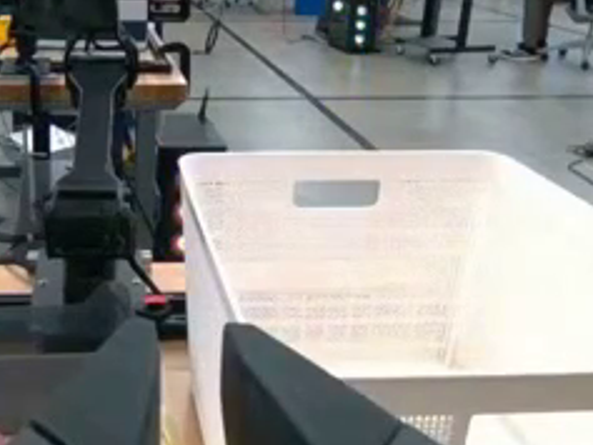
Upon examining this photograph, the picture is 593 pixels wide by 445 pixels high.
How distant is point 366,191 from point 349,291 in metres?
0.096

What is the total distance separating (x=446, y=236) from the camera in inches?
30.84

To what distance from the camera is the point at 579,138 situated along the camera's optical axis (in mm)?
4410

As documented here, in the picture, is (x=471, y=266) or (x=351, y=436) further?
(x=471, y=266)

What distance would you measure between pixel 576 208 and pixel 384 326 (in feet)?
0.729

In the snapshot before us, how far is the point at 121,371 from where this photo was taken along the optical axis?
3.41 inches

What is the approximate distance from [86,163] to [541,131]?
4036 millimetres

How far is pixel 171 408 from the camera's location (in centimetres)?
70.6

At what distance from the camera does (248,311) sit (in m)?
0.766

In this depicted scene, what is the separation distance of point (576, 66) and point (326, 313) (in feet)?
17.428

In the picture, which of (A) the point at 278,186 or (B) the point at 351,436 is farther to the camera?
(A) the point at 278,186

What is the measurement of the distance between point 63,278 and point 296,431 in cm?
76.7

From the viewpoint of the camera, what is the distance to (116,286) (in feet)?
2.630

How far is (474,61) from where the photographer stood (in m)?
5.785

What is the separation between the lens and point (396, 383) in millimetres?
400

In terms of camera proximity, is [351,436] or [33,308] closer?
[351,436]

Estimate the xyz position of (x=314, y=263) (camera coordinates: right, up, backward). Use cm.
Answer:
(1.2, -3.8, -76.4)

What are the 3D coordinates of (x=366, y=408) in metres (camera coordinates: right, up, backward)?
(0.006, -0.018, -0.082)

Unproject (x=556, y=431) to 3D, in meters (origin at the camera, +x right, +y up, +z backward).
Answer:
(0.132, -0.109, -0.461)

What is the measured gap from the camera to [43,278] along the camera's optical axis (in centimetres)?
81.5

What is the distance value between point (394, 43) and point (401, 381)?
5.811 m
